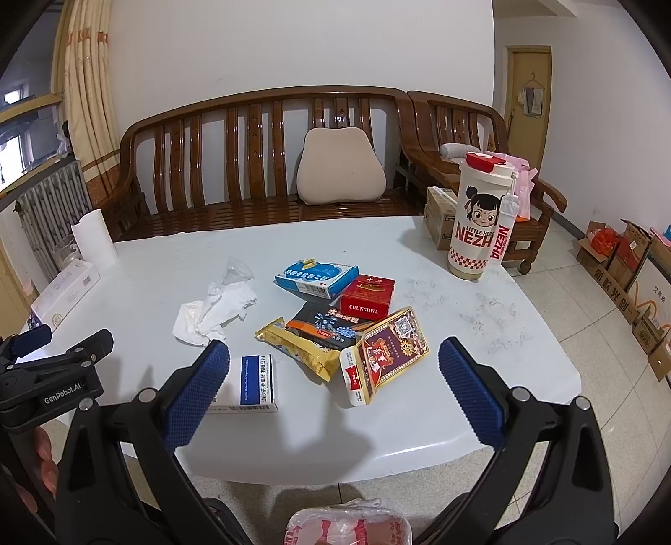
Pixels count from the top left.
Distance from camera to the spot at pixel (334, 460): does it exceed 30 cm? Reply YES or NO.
NO.
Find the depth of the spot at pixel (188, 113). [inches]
40.9 in.
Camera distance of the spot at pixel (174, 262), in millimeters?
440 mm.
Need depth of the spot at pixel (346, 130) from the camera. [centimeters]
116.4 cm.
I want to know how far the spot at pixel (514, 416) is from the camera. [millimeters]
54 mm.
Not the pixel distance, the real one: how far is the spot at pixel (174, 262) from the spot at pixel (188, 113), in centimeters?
113.1 cm.
